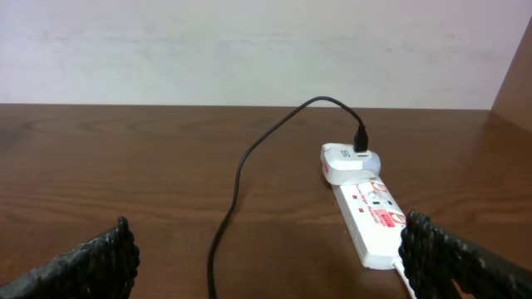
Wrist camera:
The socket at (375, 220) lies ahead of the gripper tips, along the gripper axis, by 16.5 centimetres.
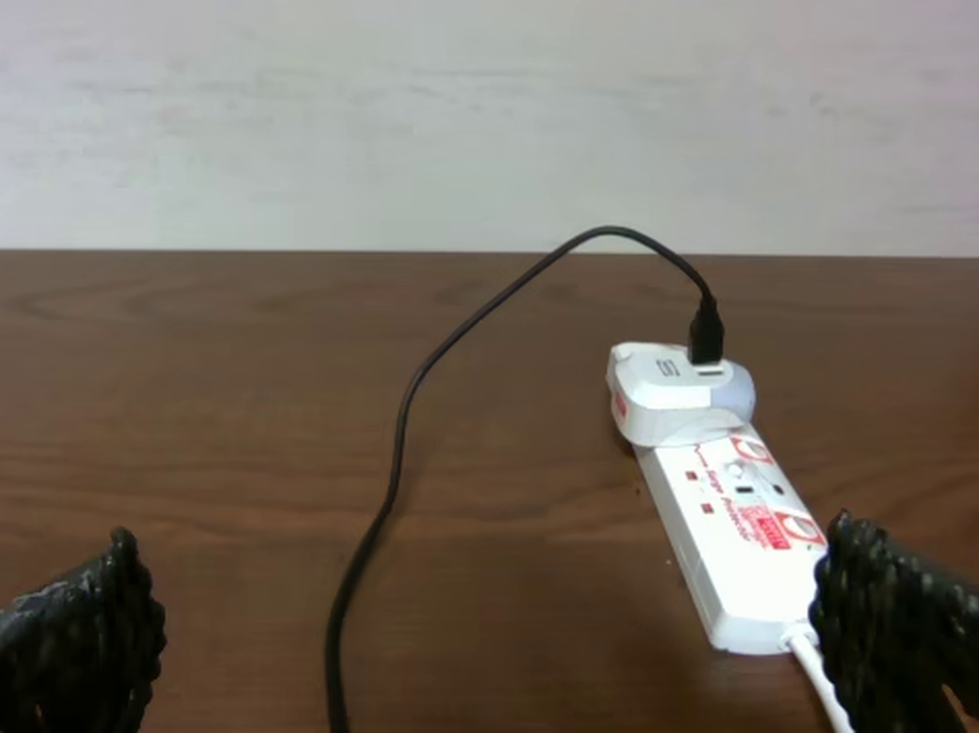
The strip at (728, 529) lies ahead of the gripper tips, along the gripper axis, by 17.0 centimetres.
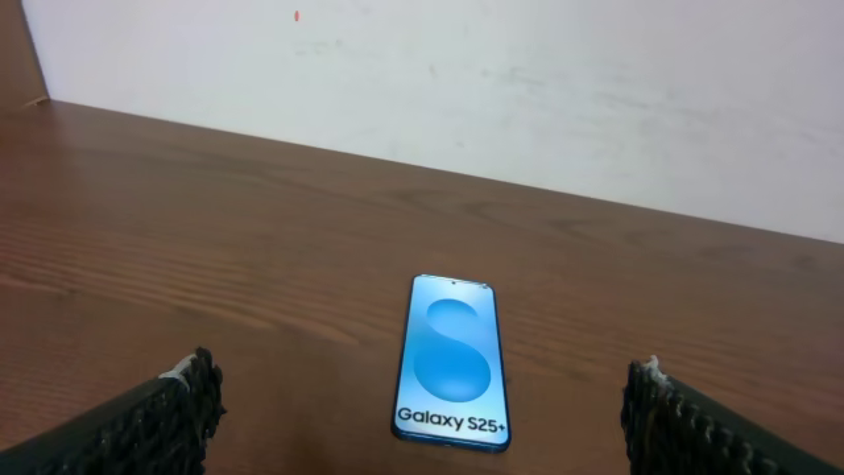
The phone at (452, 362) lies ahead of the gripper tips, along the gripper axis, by 16.7 centimetres.
